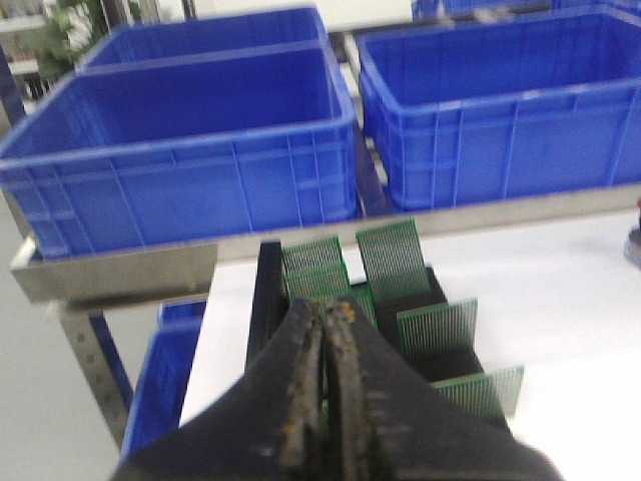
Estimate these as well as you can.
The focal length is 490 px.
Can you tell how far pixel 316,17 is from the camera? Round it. roughly 98 cm
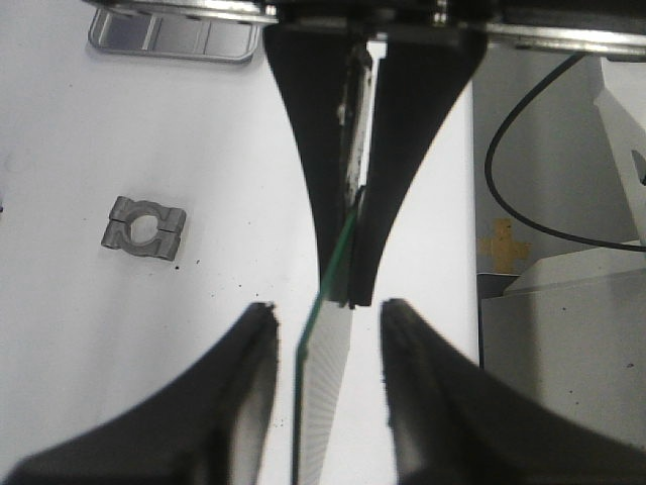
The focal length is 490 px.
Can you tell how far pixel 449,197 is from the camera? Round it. roughly 37 cm
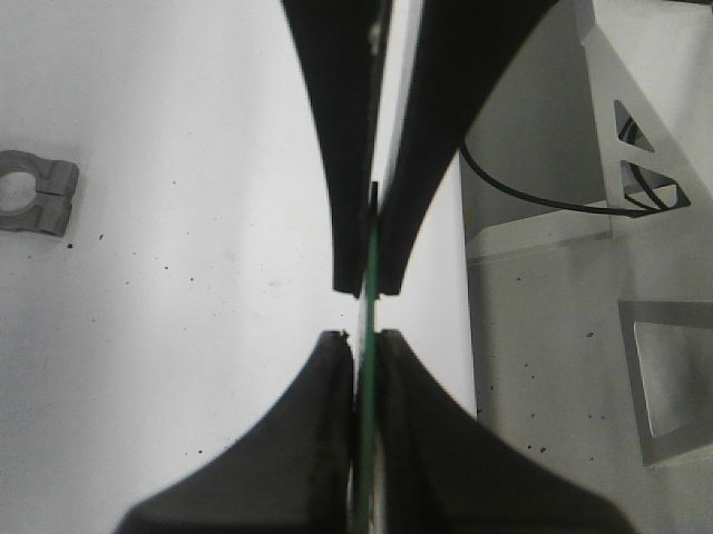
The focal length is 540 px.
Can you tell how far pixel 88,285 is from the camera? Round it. roughly 28 cm
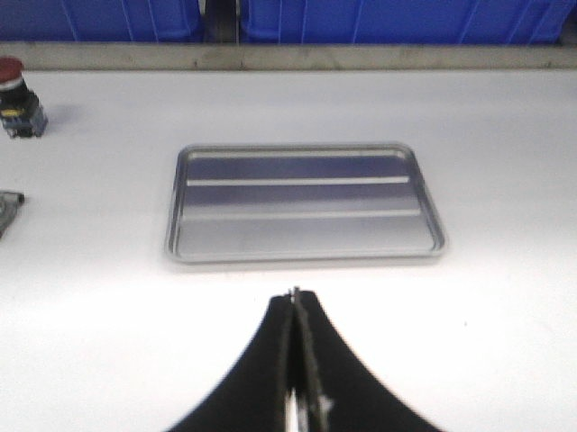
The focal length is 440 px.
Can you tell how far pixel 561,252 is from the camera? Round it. roughly 38 cm
